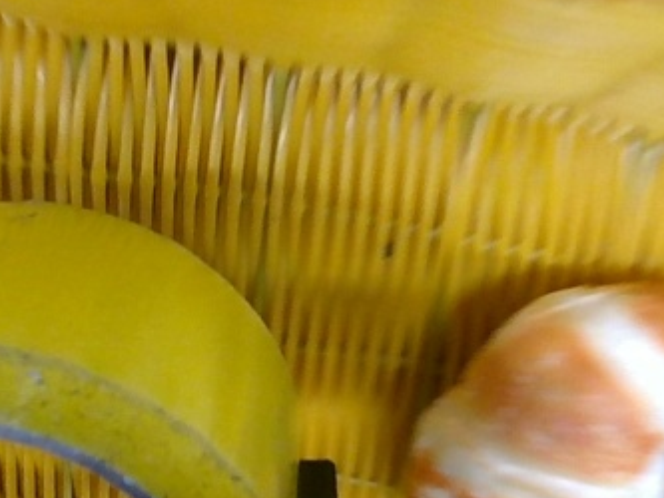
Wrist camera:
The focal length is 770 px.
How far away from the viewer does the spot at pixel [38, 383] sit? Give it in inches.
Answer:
4.2
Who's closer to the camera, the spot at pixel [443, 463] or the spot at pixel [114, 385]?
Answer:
spot at pixel [114, 385]
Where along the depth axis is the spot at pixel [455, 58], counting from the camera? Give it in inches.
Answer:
5.9
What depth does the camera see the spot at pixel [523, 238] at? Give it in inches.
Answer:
7.4
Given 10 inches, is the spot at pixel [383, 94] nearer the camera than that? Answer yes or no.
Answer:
Yes.
